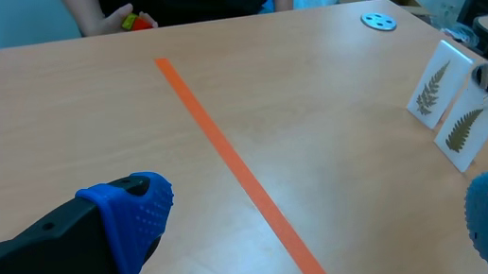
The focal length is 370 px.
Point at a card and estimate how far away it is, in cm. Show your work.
Position in the image: (449, 65)
Edges: (420, 120), (458, 51)
Size in the image = √((458 - 420)² + (120 - 51)²) = 79 px
Physical size ≈ 10.6 cm
Distance from the camera = focal length · physical size / size in the image = 370 · 10.6 / 79 = 49.6 cm
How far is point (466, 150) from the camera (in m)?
0.466
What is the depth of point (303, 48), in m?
0.624
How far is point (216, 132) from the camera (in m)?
0.460
